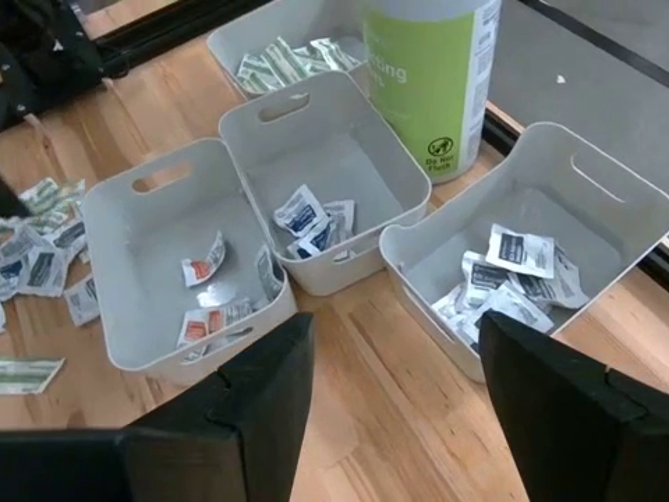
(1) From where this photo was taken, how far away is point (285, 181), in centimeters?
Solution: 48.6 cm
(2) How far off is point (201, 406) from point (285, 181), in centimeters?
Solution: 43.5 cm
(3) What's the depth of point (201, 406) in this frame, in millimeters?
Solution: 63 mm
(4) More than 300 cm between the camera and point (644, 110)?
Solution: nope
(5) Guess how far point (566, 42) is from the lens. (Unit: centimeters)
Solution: 179.4 cm
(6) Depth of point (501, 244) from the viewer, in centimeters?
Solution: 38.6 cm
